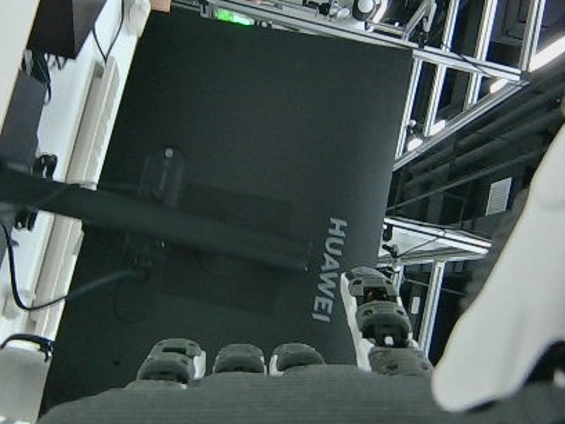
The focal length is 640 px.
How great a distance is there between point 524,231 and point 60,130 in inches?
33.24

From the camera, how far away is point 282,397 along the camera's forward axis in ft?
0.38

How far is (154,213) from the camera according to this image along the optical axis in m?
0.61

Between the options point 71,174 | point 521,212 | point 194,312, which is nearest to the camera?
point 521,212

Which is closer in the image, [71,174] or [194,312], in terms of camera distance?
[194,312]

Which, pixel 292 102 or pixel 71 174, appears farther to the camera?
pixel 71 174

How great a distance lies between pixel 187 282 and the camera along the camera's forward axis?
2.250ft

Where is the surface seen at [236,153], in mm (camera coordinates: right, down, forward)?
(-51, -65, 711)

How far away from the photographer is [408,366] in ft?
0.60

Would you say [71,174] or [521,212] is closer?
[521,212]

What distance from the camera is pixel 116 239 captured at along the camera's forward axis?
2.288 ft

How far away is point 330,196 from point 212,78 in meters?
0.20

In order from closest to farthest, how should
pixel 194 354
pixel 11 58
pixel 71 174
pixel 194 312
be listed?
pixel 194 354 < pixel 11 58 < pixel 194 312 < pixel 71 174

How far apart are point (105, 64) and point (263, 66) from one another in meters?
0.38

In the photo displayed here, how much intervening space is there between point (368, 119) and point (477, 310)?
62.5 cm

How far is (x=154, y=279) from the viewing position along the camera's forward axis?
0.69 metres

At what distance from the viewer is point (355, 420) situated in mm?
107

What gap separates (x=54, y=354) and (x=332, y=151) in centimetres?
37.2

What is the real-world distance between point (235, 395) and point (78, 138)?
0.91 meters

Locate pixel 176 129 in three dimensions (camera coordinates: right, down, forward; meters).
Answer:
(-0.122, -0.095, 0.725)

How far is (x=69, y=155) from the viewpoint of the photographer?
942 millimetres

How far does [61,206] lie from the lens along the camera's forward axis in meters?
0.59

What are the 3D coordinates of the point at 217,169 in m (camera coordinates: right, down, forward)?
(-0.072, -0.048, 0.710)
